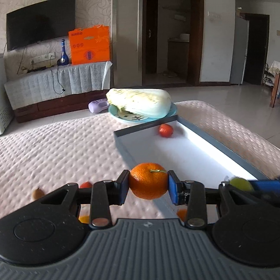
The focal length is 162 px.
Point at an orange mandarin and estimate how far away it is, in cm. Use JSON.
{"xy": [148, 181], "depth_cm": 13.4}
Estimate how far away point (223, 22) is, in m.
2.07
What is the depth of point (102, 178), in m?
0.29
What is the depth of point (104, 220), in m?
0.06
